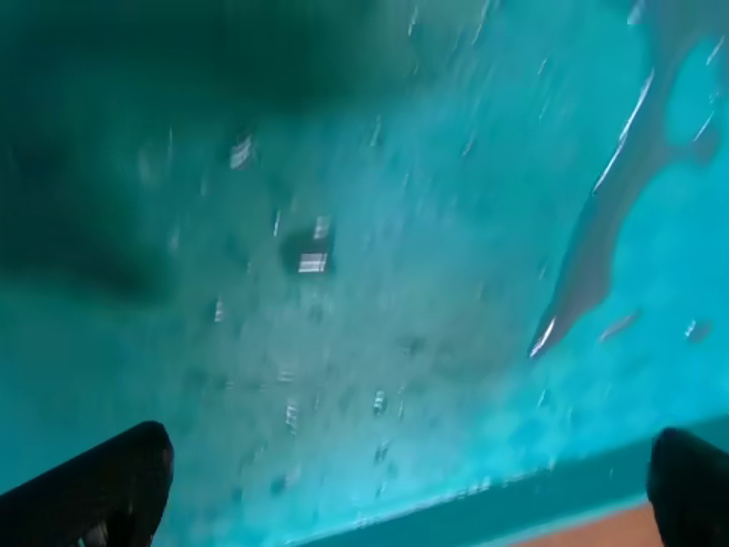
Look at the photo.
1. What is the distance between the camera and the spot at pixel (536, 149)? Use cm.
About 11.5 centimeters.
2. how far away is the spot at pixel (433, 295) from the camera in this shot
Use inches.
About 5.1 inches.
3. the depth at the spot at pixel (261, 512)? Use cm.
About 16.1 centimeters.
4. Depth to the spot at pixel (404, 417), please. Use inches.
About 5.9 inches.
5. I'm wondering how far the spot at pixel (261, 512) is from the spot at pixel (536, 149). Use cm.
About 13.8 centimeters.
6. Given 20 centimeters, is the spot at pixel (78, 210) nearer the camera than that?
Yes.
